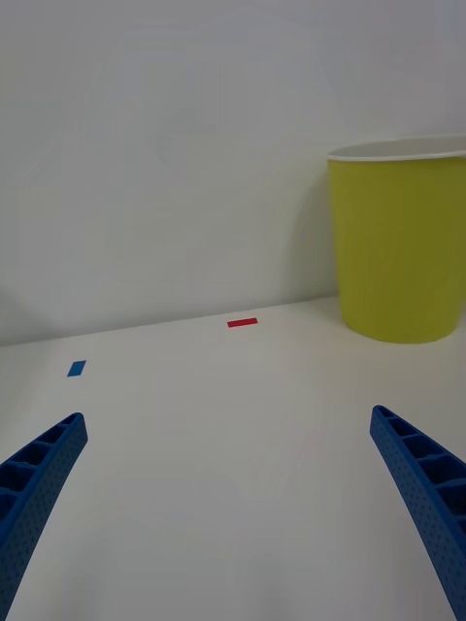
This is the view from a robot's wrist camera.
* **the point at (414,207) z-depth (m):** 0.395
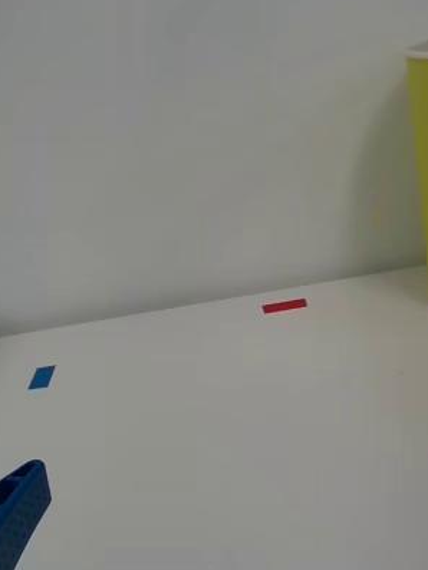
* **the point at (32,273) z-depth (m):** 0.621
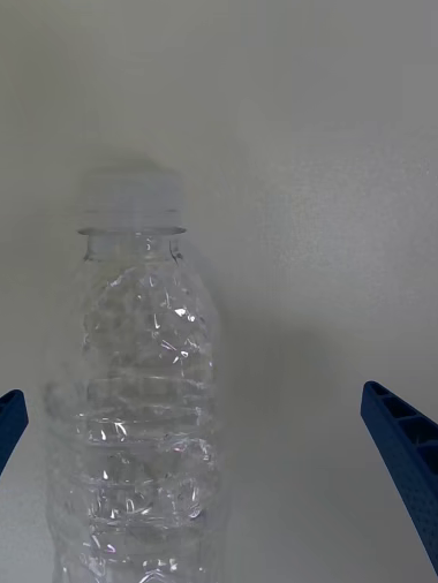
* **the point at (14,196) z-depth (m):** 0.170
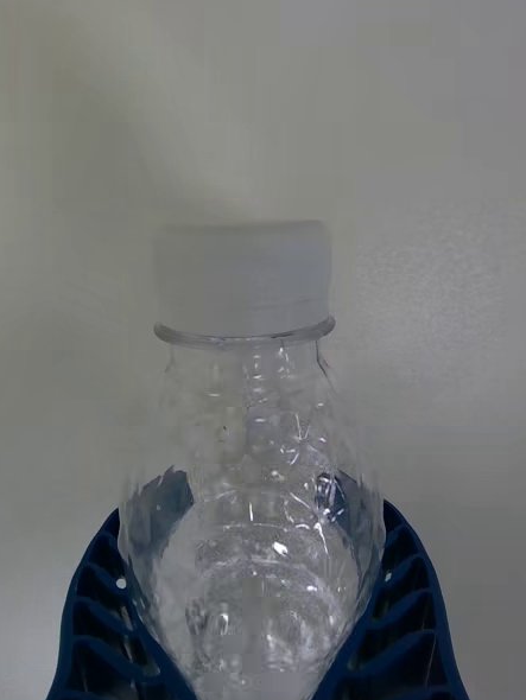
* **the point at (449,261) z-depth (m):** 0.140
